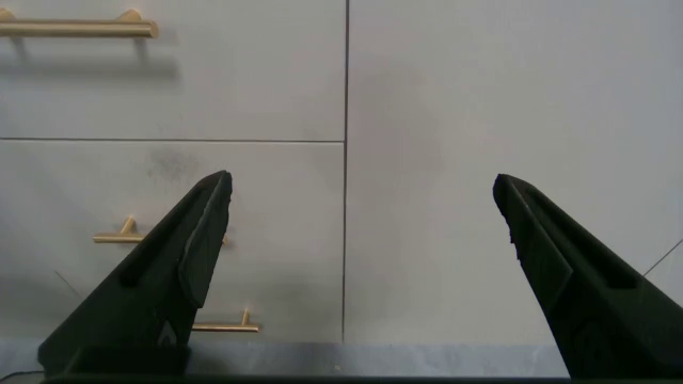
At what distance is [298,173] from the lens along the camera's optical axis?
0.391 m

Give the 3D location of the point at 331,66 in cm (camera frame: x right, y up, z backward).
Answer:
(-0.8, 10.7, -30.2)

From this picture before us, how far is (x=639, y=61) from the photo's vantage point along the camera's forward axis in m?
0.297

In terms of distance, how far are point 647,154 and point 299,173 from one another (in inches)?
14.81

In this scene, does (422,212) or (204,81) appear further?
(422,212)

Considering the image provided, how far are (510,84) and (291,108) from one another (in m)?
0.203

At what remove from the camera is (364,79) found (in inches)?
12.26

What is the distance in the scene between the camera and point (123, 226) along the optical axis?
1.393ft

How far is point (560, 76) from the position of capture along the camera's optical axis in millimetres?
312

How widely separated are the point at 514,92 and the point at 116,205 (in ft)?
1.475

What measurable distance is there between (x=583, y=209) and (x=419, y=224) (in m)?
0.206

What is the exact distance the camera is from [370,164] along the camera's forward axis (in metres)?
0.387

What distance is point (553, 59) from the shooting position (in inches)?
11.81

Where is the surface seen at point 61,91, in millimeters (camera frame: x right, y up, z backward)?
(-245, 87, -304)

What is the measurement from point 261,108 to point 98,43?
0.448 feet

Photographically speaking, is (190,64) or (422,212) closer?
(190,64)

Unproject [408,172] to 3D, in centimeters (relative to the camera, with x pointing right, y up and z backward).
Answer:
(7.8, 2.1, -39.8)

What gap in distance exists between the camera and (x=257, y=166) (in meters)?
0.380

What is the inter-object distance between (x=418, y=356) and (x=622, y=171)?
50.1 centimetres

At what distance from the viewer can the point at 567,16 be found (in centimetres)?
27.3

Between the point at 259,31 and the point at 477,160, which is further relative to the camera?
the point at 477,160
